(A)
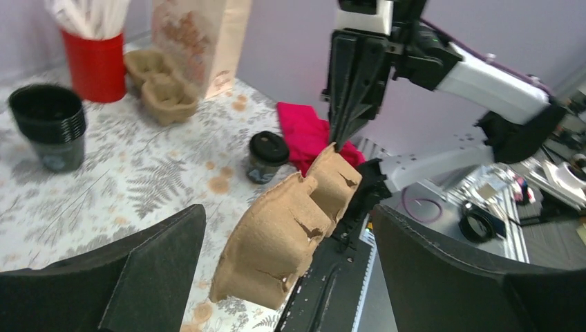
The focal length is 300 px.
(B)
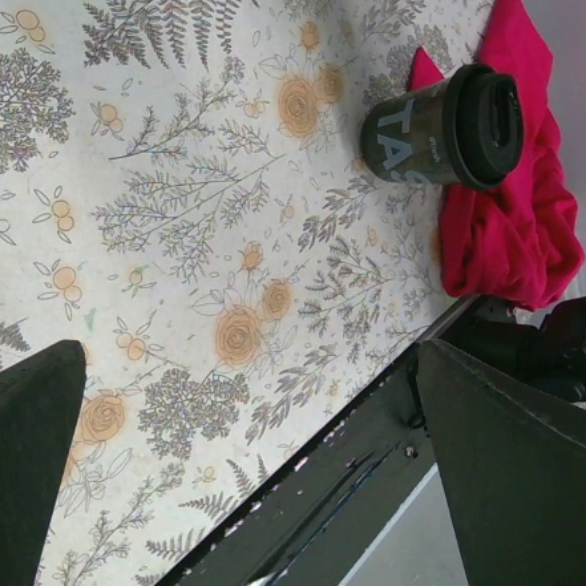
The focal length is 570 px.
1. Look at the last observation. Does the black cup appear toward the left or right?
right
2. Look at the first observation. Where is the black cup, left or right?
left
